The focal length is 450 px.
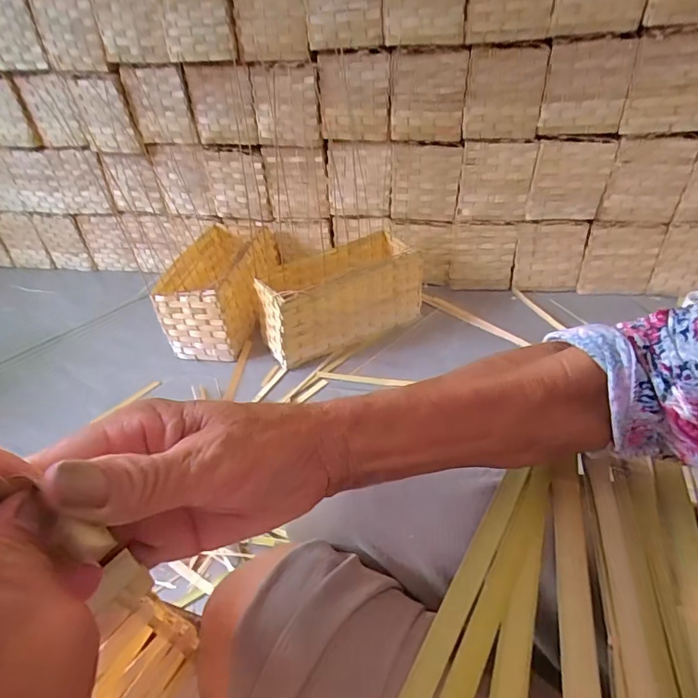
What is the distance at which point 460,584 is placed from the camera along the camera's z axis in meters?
0.26

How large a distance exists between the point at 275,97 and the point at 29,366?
1068 millimetres

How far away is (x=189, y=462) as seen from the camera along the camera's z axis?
0.17 meters

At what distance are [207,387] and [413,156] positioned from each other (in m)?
0.84

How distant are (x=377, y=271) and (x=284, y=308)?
25.6 cm

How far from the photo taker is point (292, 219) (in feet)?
4.69

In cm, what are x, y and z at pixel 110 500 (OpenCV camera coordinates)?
(-8.1, 5.2, 15.5)

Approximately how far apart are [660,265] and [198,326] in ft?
4.09

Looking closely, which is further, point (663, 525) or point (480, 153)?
point (480, 153)

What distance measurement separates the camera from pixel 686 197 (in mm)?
1130

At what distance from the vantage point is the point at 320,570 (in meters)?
0.26

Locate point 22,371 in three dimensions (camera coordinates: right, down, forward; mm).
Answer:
(-966, 66, 1343)

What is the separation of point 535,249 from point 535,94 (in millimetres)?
392

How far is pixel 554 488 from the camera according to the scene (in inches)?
12.34

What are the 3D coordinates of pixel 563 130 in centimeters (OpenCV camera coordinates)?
(52.0, -52.9, 110.2)

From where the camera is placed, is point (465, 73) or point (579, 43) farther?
point (465, 73)

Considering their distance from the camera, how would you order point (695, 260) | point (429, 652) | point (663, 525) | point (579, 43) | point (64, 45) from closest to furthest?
point (429, 652) < point (663, 525) < point (579, 43) < point (695, 260) < point (64, 45)

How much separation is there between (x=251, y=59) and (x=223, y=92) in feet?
0.40

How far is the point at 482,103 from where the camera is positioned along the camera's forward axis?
1103mm

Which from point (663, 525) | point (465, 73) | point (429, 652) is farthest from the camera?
point (465, 73)

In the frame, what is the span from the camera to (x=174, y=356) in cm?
129.4

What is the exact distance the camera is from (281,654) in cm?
22.1
